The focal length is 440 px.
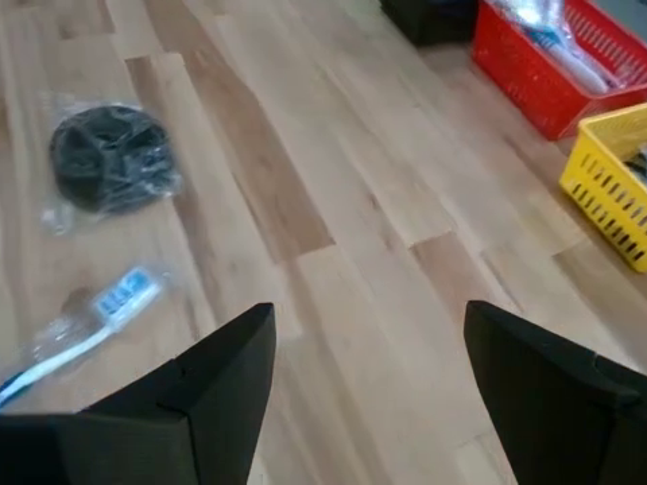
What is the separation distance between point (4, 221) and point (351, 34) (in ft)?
1.09

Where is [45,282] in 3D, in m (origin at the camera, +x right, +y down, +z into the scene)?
(-0.157, 0.023, 0.249)

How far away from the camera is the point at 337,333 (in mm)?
251

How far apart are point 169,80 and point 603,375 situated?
0.37 metres

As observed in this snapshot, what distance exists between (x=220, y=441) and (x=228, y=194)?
244mm

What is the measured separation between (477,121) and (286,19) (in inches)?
8.41

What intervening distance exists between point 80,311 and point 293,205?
0.466 ft

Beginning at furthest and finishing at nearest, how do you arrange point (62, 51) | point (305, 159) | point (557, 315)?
point (62, 51) > point (305, 159) > point (557, 315)

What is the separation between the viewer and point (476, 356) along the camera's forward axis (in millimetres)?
97

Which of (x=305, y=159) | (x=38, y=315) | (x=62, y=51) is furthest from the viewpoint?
(x=62, y=51)

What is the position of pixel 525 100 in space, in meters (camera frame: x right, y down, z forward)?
(0.178, -0.126, 0.377)

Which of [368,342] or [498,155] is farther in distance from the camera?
[498,155]

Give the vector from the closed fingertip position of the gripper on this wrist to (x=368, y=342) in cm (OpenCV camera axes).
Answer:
(1.2, 3.9, 14.1)

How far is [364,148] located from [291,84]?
9.3 centimetres

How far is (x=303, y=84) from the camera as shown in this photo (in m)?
0.38

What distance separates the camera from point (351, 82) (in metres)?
0.38

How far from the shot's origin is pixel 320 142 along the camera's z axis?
338 mm

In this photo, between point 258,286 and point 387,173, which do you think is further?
point 387,173

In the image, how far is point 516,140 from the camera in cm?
36.5

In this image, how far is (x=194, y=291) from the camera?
25.6cm

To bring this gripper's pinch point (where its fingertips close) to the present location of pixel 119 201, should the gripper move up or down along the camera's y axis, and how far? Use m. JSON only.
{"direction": "up", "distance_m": 0.044}

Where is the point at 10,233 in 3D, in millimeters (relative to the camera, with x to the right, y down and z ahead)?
(-188, -5, 265)

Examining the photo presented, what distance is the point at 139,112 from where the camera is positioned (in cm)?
32.1

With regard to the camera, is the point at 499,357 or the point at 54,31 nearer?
the point at 499,357

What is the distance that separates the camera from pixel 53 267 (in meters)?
0.26

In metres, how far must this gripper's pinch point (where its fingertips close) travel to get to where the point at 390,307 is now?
0.16

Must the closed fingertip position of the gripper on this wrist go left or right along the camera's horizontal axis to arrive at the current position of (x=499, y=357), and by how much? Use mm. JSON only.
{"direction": "right", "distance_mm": 22}
